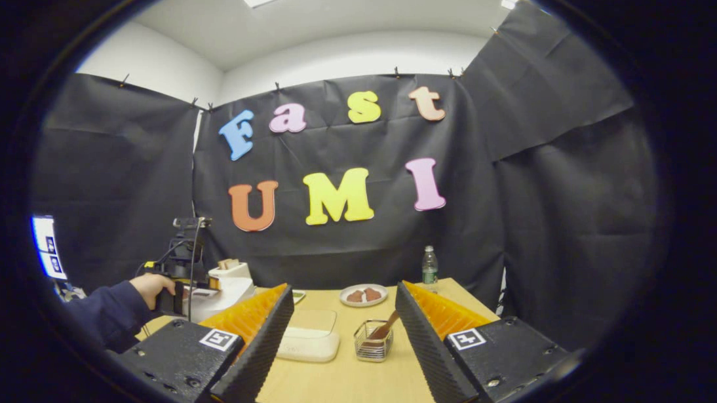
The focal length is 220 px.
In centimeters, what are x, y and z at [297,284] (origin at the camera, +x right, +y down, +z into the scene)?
(-31.8, 50.7, 101.5)

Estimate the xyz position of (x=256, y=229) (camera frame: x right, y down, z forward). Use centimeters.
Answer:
(-56.4, 17.4, 106.5)

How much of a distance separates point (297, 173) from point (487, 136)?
3.739 feet

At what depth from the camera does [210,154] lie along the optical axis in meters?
1.104

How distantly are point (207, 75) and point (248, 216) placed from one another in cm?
208.5

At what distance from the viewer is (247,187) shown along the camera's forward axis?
110.5cm

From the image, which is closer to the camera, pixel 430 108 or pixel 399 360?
pixel 399 360

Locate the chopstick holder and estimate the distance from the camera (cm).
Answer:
[373,349], 36.1 cm

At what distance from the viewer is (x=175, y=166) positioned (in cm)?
90.3

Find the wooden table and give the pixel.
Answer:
[348,383]

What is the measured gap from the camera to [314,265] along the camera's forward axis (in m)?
1.034

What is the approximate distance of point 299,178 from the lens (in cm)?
111.7

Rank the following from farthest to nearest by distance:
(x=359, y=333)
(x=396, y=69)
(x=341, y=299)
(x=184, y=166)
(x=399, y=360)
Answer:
(x=396, y=69) > (x=184, y=166) > (x=341, y=299) > (x=359, y=333) > (x=399, y=360)

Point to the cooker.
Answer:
[220, 291]

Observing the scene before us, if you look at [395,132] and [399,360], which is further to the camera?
[395,132]

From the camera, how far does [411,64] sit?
1372 mm

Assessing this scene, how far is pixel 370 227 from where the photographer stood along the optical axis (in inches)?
41.91

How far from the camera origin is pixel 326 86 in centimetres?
115.1

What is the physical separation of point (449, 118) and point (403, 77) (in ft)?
1.503

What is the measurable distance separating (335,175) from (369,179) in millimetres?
183
